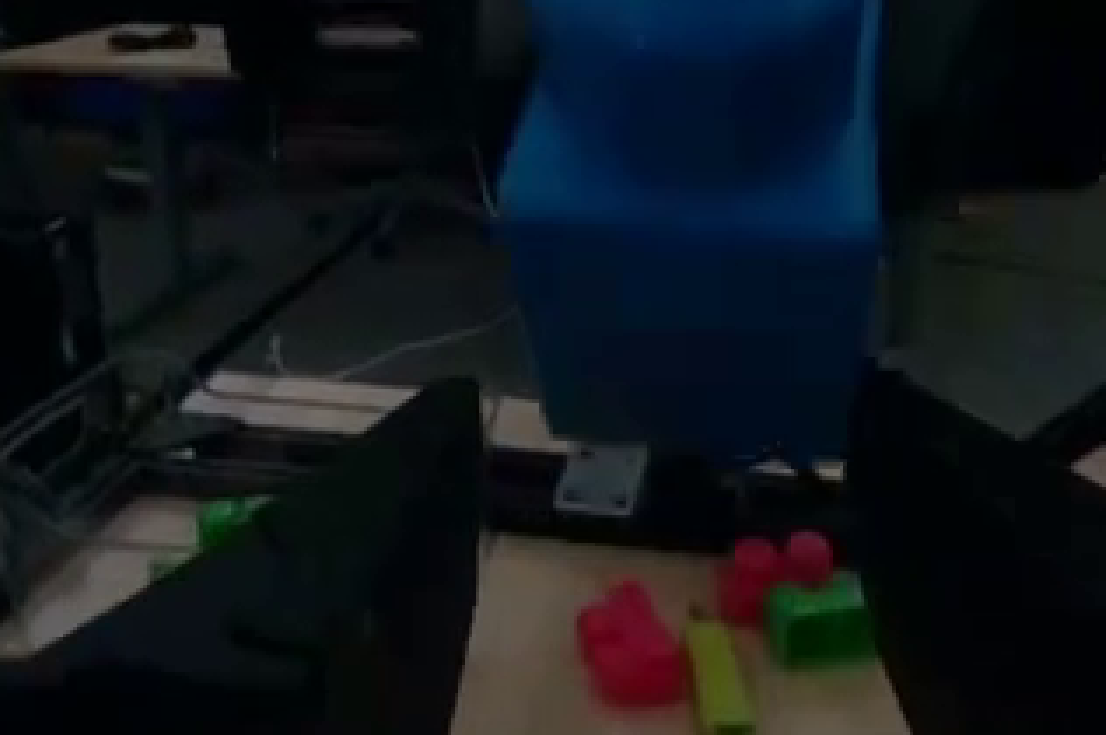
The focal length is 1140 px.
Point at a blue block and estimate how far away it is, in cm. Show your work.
Position in the image: (687, 194)
Opposite edges: (516, 141), (876, 141)
Span in the image = 876 − 516 = 360 px
Real span ≈ 2.9 cm
Distance = focal length × real span ÷ span in the image = 1140 × 2.9 ÷ 360 = 9.2 cm
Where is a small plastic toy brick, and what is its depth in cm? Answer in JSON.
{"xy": [719, 684], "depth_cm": 55.2}
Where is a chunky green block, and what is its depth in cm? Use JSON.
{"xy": [820, 617], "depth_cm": 58.5}
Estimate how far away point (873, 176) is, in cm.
8.8
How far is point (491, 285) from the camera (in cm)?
330.0
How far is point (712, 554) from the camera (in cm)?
68.3
